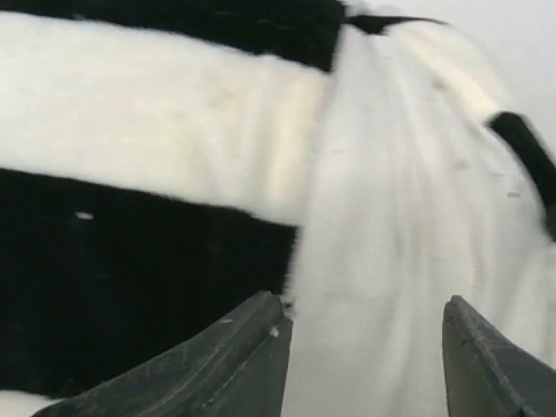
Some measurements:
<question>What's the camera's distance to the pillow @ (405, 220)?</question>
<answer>22.3 cm</answer>
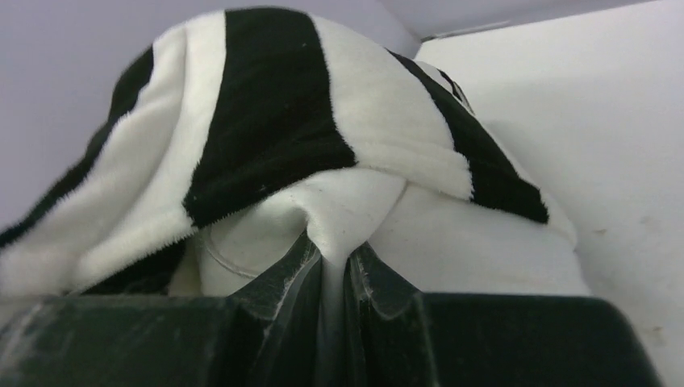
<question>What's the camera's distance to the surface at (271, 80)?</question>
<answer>19.0 cm</answer>
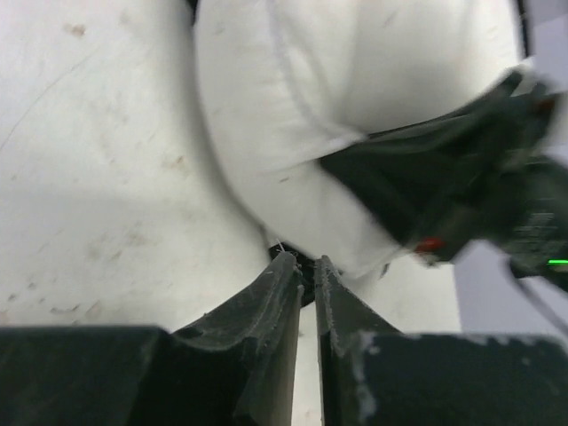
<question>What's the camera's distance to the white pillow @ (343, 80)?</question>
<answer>22.8 cm</answer>
